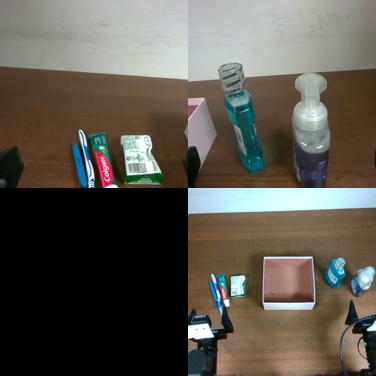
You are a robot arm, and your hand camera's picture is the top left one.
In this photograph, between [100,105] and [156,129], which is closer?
[156,129]

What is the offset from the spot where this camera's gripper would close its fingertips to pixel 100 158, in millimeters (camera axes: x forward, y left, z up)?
(184, -5, -73)

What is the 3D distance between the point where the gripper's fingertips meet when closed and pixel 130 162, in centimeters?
18.3

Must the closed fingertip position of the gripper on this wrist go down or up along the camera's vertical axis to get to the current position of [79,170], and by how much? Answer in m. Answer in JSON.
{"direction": "down", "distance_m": 0.084}

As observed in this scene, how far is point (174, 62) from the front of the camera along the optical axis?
0.582 m

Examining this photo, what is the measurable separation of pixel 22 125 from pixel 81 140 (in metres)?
0.141

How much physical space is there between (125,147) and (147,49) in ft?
1.301

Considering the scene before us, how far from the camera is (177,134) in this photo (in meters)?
0.352

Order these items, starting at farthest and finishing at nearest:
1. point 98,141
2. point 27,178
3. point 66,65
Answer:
1. point 66,65
2. point 98,141
3. point 27,178

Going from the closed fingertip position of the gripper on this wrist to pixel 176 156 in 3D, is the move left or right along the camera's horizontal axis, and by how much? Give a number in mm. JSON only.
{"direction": "right", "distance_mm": 147}

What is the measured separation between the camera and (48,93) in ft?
1.631

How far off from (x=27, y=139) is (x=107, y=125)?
0.541ft

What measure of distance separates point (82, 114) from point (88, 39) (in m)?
0.292

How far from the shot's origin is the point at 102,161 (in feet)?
0.896

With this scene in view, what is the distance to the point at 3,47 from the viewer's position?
2.090 ft

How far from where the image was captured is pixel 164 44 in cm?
55.6

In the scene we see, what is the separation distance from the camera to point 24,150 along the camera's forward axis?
0.315m

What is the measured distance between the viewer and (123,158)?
0.270 meters

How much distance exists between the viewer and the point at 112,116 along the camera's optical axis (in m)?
0.408

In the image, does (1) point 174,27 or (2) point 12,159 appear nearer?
(2) point 12,159

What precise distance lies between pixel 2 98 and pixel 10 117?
0.098 m

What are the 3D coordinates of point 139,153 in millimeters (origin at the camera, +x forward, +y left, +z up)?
(268, -73, -96)

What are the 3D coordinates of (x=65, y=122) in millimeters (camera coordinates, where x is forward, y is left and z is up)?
(385, 64, -64)

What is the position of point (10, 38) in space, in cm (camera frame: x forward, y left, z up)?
(61.6, 29.5, 19.8)

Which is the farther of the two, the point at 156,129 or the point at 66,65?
the point at 66,65

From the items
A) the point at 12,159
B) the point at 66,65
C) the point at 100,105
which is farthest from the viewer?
the point at 66,65

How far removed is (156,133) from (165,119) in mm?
65
